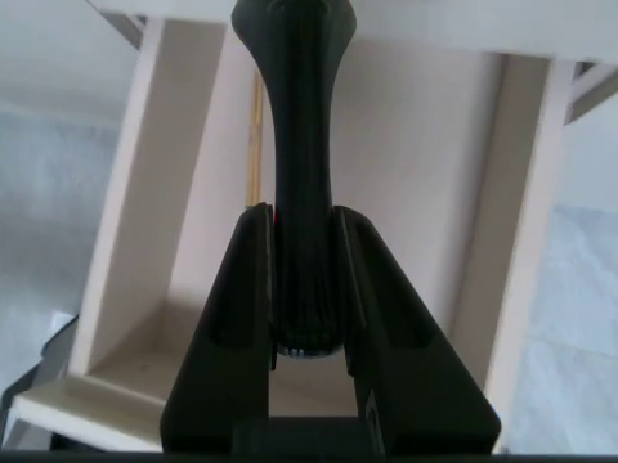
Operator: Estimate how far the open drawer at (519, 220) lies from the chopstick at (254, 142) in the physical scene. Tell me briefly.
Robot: Close to 11.4 inches.
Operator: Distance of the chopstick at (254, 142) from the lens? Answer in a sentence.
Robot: I'd estimate 19.3 inches.
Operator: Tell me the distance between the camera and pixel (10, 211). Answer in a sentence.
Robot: It's roughly 38.3 inches from the lens.
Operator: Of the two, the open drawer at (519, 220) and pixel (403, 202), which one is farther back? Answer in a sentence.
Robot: Pixel (403, 202) is further away.
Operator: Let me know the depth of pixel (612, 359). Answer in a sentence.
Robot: It's about 31.5 inches away.
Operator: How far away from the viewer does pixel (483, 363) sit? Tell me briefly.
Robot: 13.8 inches from the camera.
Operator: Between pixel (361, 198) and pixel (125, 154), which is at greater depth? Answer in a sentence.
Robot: Pixel (361, 198) lies farther out.
